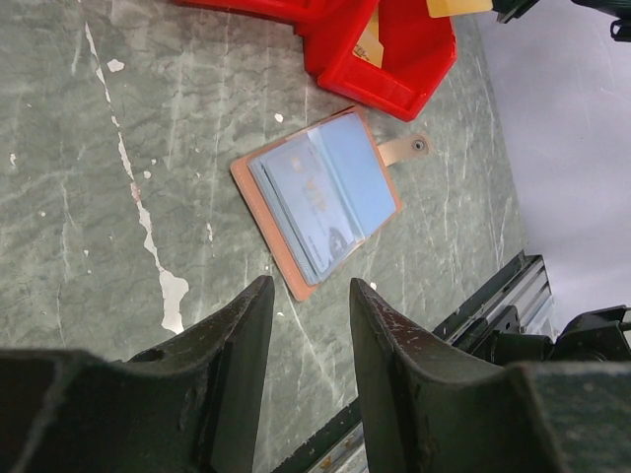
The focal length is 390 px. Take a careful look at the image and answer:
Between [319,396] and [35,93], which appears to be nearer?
[35,93]

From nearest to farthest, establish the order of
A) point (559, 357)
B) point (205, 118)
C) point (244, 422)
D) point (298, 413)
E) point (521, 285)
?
1. point (244, 422)
2. point (205, 118)
3. point (298, 413)
4. point (559, 357)
5. point (521, 285)

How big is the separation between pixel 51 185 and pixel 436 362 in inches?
7.35

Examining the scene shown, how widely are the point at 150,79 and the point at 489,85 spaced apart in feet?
1.834

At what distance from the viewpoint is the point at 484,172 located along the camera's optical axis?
21.44 inches

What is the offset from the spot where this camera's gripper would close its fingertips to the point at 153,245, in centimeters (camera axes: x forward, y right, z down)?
(5.9, -8.8, -1.5)

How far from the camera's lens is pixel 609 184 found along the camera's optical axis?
57.8 centimetres

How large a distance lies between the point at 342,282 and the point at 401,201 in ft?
0.401

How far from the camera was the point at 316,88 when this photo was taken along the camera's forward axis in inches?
12.50

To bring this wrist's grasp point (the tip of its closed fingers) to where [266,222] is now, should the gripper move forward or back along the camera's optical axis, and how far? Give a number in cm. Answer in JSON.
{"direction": "forward", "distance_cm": 10.4}

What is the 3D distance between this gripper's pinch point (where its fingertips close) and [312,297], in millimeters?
136

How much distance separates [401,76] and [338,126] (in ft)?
0.316

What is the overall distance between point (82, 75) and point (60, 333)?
0.419ft

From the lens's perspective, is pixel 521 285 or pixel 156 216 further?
pixel 521 285

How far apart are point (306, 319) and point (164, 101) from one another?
0.169 meters

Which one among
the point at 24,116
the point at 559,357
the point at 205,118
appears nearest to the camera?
the point at 24,116

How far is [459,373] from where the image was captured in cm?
6.4

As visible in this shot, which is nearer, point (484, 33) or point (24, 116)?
point (24, 116)

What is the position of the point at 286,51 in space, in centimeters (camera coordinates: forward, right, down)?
(29.8, -2.2, -14.5)

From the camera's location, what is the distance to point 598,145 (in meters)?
0.573

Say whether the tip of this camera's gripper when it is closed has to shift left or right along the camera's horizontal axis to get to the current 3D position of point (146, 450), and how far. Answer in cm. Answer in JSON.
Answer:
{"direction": "left", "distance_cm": 2.2}

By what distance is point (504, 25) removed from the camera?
1.985 feet

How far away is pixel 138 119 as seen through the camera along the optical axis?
211 millimetres

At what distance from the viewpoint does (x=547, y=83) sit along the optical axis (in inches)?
23.28

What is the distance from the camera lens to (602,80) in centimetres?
55.0

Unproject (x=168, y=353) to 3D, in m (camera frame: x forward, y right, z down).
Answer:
(0.077, -0.029, 0.023)

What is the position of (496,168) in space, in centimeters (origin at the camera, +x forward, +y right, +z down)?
(58.2, 27.6, -10.8)
